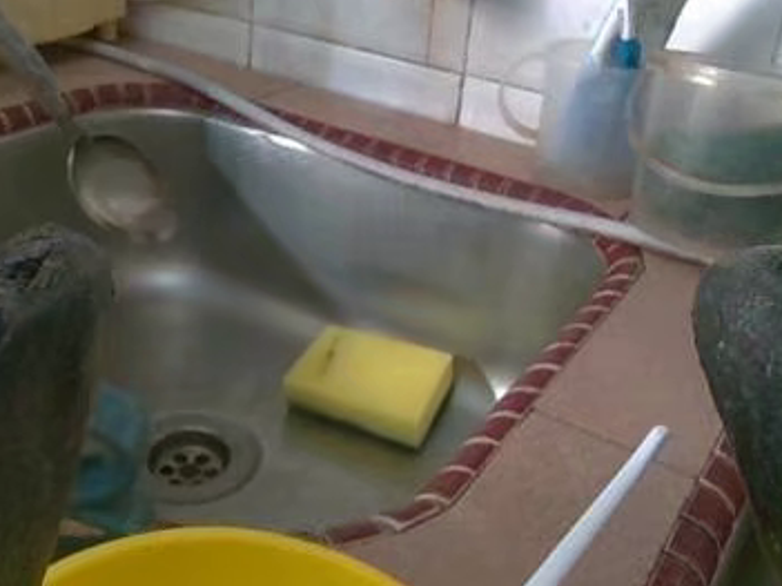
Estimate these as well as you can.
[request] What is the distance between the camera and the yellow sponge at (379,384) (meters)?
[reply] Estimated at 0.567m.
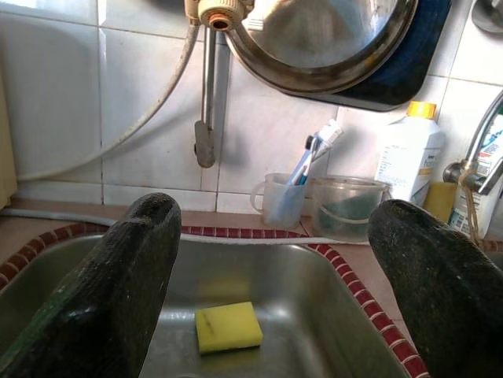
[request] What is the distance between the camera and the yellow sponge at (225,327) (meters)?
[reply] Estimated at 0.475m.
